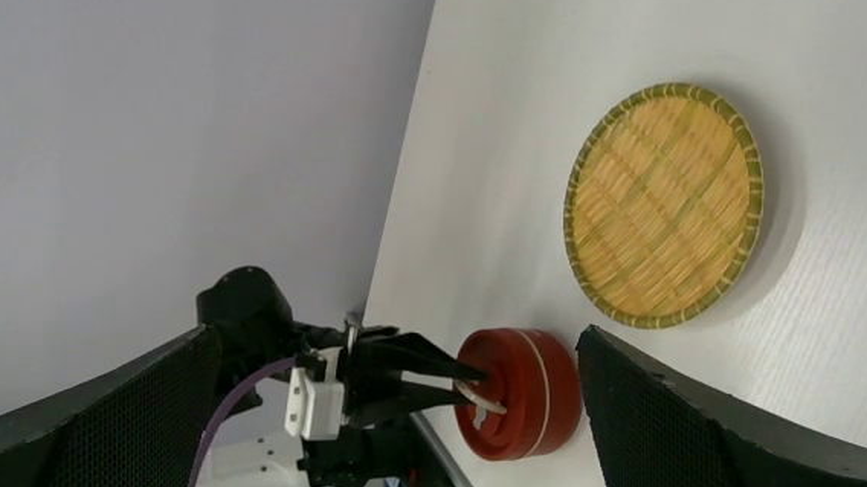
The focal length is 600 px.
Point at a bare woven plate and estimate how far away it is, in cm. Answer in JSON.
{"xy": [664, 182], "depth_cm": 43.9}
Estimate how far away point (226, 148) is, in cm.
84.6
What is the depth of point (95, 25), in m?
0.729
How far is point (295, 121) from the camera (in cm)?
86.8
